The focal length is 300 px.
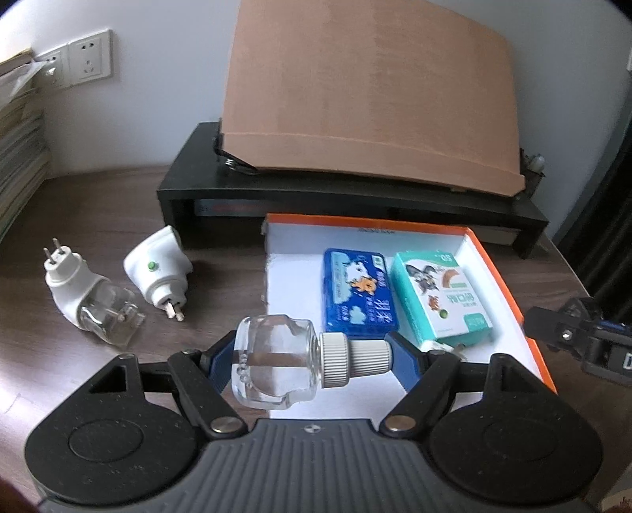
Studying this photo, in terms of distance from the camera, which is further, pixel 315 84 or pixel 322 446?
pixel 315 84

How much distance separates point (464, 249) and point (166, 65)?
0.476 m

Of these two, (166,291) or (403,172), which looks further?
(403,172)

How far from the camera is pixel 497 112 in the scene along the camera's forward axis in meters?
0.302

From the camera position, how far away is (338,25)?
0.817ft

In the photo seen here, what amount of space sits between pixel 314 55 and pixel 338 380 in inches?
12.15

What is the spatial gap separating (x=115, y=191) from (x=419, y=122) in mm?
422

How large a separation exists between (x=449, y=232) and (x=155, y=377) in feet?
1.020

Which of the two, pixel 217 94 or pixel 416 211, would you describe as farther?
pixel 217 94

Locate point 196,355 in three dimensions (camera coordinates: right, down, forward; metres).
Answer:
(-0.045, 0.033, 0.102)

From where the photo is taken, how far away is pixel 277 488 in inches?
1.65

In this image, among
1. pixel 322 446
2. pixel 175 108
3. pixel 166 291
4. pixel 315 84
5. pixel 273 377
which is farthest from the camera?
pixel 175 108

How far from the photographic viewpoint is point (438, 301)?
0.801 ft

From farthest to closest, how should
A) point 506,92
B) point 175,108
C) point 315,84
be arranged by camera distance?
1. point 175,108
2. point 506,92
3. point 315,84

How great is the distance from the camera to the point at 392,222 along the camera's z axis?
29.2 centimetres

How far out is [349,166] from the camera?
0.901ft

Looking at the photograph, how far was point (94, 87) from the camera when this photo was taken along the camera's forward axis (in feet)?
0.981

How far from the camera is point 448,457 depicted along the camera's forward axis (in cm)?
4.6

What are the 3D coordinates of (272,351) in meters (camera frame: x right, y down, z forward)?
(-0.018, 0.035, 0.122)

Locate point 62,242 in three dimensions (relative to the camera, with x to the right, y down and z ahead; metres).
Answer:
(-0.324, -0.035, 0.273)

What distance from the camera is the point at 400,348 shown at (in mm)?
122

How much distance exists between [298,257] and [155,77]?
35.0 centimetres

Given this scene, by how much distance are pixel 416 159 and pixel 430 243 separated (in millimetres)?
94
